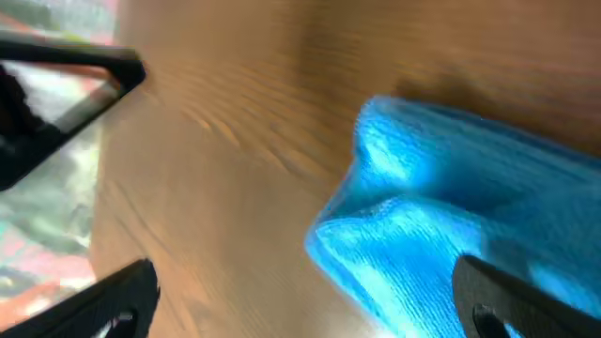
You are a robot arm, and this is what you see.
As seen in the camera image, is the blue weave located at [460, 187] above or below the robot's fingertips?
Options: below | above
above
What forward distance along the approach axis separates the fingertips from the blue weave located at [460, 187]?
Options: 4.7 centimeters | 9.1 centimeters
4.7 centimeters
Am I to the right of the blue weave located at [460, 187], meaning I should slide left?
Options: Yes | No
No
